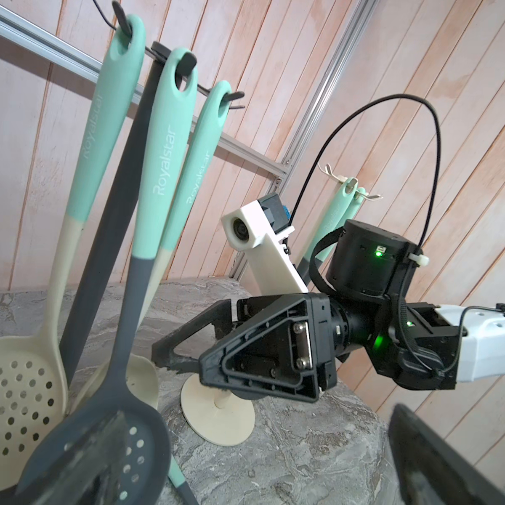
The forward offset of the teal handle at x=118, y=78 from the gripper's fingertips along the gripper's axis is 4.3 inches.
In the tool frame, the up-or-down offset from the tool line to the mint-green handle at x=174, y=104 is 3.5 inches up.
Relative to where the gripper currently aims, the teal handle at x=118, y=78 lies 2.9 inches to the left and 3.9 inches up.
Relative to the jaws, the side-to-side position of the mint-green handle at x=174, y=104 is 1.7 inches to the left.
